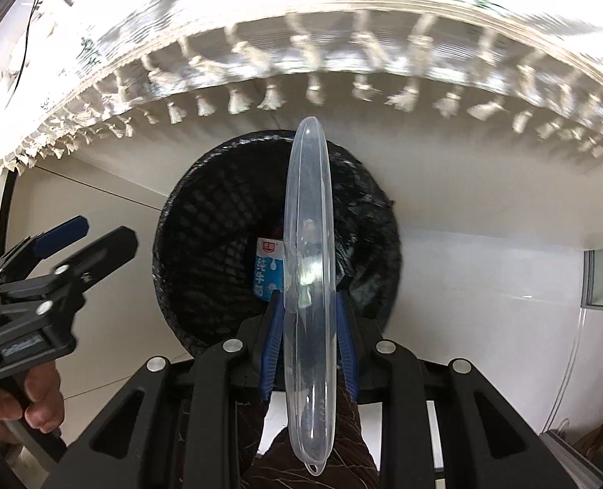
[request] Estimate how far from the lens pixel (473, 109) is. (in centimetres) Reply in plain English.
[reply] 12.5 centimetres, roughly.
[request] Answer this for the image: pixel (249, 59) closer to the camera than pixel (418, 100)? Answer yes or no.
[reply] yes
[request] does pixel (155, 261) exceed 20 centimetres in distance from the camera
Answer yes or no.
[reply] yes
